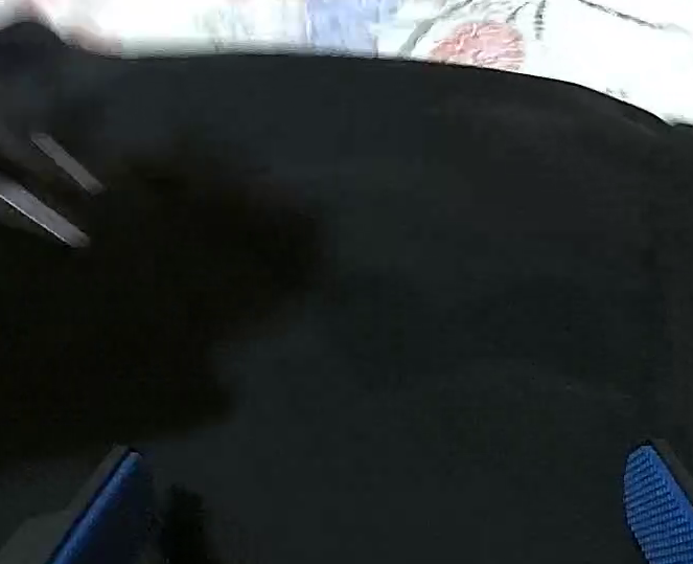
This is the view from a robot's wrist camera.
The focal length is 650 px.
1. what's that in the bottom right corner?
It's a blue, ridged fingertip pad, most likely one of the gripper's own.
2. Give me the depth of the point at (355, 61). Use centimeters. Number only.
25.4
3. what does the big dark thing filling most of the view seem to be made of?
It looks like black fabric.
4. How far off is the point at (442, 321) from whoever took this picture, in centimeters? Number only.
17.4
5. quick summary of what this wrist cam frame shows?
A close view of a large dark surface that looks like black fabric, with a pale, colorfully patterned area behind it and blue gripper tips at the bottom corners.
